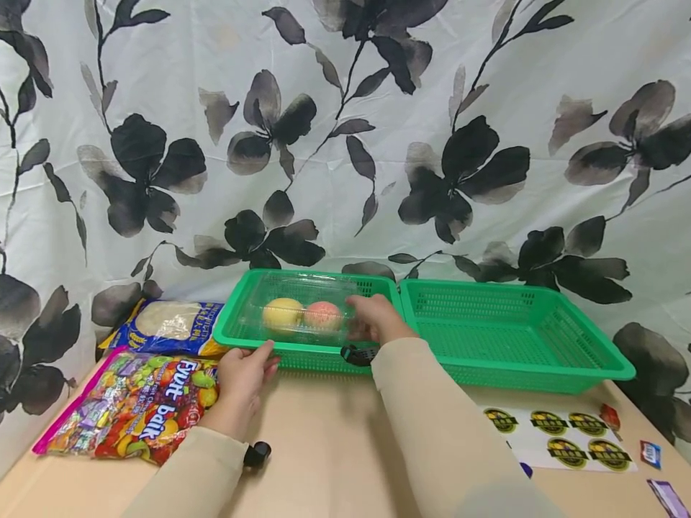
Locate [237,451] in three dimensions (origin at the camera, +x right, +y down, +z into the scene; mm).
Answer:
(-133, 264, 402)

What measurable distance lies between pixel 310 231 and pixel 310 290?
163mm

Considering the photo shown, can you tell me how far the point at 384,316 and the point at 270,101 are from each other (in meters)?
0.42

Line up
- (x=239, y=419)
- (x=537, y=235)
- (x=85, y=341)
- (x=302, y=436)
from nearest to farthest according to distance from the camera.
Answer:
1. (x=239, y=419)
2. (x=302, y=436)
3. (x=85, y=341)
4. (x=537, y=235)

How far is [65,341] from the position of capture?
50.1 centimetres

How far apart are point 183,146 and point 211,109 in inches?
3.62

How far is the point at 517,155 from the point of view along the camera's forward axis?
635 mm

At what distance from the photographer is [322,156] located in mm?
627

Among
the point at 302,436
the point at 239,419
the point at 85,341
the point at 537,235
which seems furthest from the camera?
the point at 537,235

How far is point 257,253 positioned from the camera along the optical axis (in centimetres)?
75.0

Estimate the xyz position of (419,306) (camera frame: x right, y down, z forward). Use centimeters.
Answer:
(17.0, 12.3, 80.7)

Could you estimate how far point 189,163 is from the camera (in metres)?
0.60

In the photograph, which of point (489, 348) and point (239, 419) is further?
point (489, 348)

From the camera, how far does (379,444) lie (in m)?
0.54

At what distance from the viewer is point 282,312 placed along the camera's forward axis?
59.9cm

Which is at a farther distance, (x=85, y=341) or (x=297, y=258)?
(x=297, y=258)

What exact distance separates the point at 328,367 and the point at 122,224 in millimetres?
478

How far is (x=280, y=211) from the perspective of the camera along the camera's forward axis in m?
0.69

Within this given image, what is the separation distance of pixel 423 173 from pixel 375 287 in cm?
29.6

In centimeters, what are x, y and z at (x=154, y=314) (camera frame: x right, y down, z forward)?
(-41.4, 13.4, 68.7)

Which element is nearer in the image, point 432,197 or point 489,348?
point 432,197

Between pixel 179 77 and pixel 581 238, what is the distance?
0.80m

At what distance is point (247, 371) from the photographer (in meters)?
0.49
